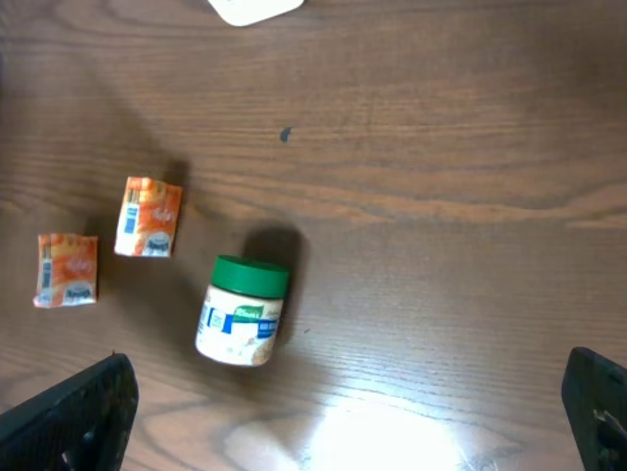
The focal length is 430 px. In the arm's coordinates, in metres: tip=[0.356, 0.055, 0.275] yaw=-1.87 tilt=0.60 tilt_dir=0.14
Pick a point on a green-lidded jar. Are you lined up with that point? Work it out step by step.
Green-lidded jar: at (248, 285)
Spot straight below the gripper: (434, 308)
Offset right in the picture ~ -0.145 m
Offset up in the picture ~ 0.018 m
Picture right, in the arm's axes = (cos(yaw), sin(yaw)) = (cos(-1.87), sin(-1.87)) = (-0.295, -0.956)
Picture up, in the arm's axes = (-sin(yaw), cos(yaw)) = (0.956, -0.295)
Move = offset right * picture right + offset up * picture up = -0.145 * (-0.295, -0.956) + 0.018 * (0.956, -0.295) = (0.060, 0.133) m
New position = tip + move = (0.356, 0.055) + (0.060, 0.133) = (0.416, 0.188) m
Length of the move = sqrt(0.060**2 + 0.133**2) = 0.146 m
Lined up (within 0.02 m)? 0.146 >= 0.02, so no
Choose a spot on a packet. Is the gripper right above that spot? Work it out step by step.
Packet: at (65, 288)
Spot straight below the gripper: (434, 308)
Offset right in the picture ~ -0.365 m
Offset up in the picture ~ 0.012 m
Picture right, in the arm's axes = (cos(yaw), sin(yaw)) = (cos(-1.87), sin(-1.87)) = (-0.295, -0.956)
Picture up, in the arm's axes = (-sin(yaw), cos(yaw)) = (0.956, -0.295)
Move = offset right * picture right + offset up * picture up = -0.365 * (-0.295, -0.956) + 0.012 * (0.956, -0.295) = (0.119, 0.345) m
New position = tip + move = (0.356, 0.055) + (0.119, 0.345) = (0.475, 0.400) m
Length of the move = sqrt(0.119**2 + 0.345**2) = 0.365 m
Lined up (within 0.02 m)? 0.365 >= 0.02, so no
